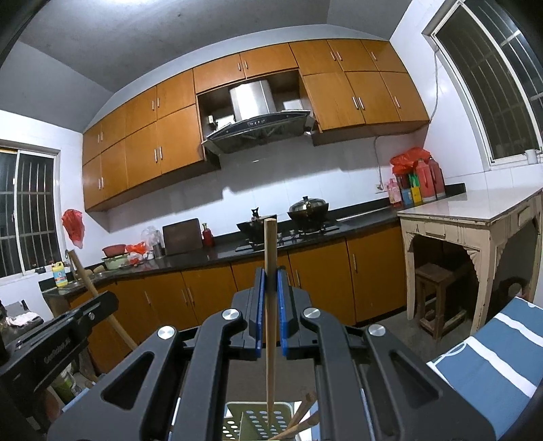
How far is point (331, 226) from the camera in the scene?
1.463 meters

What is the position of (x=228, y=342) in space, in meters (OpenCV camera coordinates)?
(-0.016, 0.045, 0.066)

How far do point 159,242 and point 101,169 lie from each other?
3.381 feet

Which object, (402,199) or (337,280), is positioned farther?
(402,199)

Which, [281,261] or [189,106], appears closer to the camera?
[281,261]

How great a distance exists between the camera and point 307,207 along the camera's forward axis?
4.724 ft

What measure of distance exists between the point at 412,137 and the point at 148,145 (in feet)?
8.367

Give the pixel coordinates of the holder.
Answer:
[251,421]

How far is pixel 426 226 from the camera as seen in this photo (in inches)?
33.89

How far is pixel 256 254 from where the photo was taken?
4.238 feet

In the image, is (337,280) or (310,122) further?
(310,122)

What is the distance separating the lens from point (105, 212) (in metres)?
1.993

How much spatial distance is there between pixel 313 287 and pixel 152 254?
1.590 m

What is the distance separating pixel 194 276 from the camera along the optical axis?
133.1 centimetres

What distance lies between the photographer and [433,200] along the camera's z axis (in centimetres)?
133.7

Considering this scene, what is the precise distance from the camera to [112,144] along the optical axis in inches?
61.55

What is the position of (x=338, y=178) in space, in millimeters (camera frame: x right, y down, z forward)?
(600, -371, 1780)

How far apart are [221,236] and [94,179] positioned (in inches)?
61.91
